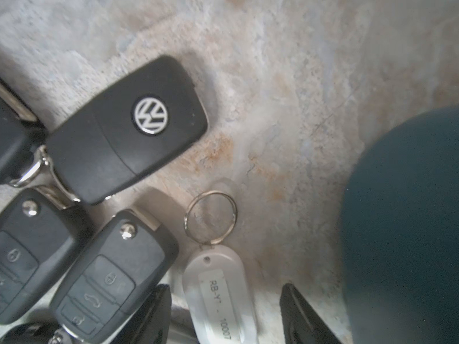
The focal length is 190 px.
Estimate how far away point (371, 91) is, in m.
0.090
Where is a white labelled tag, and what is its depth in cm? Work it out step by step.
Location: (219, 285)
Endpoints: (187, 303), (250, 290)
Span in pixels = √((250 - 187)² + (303 - 290)²) = 64 px
True span ≈ 3.2 cm
Depth = focal length · true span / span in pixels = 190 · 3.2 / 64 = 9.5 cm
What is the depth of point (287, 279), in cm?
10.4
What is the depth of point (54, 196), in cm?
8.7
